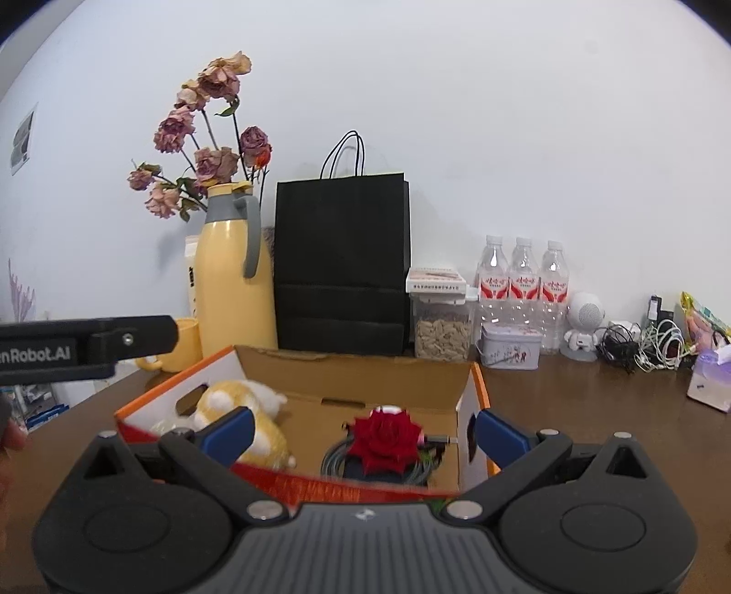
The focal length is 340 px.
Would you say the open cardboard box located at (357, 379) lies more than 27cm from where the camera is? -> Yes
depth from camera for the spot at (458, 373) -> It's roughly 39.4cm from the lens.
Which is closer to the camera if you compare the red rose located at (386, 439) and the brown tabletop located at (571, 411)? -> The red rose is nearer the lens.
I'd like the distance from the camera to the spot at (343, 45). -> That's 56.7cm.
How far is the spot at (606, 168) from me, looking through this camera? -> 52.0cm from the camera.
